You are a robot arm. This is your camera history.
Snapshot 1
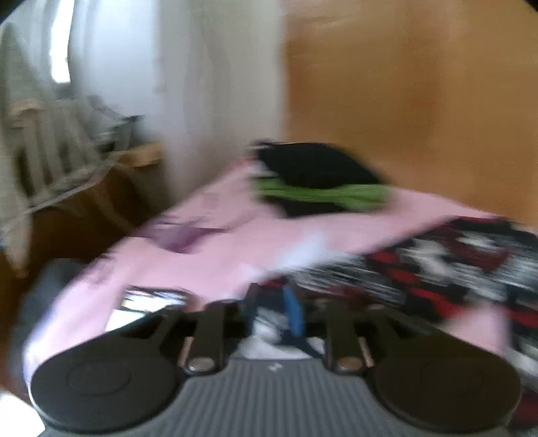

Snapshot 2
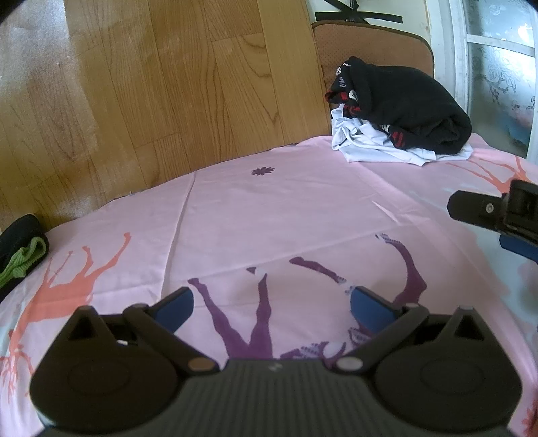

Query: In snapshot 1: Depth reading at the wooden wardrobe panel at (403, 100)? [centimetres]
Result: 37.7 centimetres.
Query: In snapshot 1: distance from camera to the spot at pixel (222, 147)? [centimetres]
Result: 60.8 centimetres.
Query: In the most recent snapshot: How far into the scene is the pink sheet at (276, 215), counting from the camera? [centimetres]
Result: 25.7 centimetres.
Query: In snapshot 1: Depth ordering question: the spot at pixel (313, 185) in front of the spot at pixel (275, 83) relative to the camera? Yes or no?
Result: Yes.
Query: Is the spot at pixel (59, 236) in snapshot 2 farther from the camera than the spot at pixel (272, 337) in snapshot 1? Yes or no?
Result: Yes.
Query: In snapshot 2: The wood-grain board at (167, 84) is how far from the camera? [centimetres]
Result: 33.9 centimetres.
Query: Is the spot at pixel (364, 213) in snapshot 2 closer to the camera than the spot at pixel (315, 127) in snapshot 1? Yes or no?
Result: Yes.
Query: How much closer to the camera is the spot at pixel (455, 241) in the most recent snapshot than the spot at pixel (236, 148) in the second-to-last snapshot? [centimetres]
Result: 41.6 centimetres.
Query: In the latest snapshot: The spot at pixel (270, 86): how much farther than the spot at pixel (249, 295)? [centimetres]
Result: 21.4 centimetres.
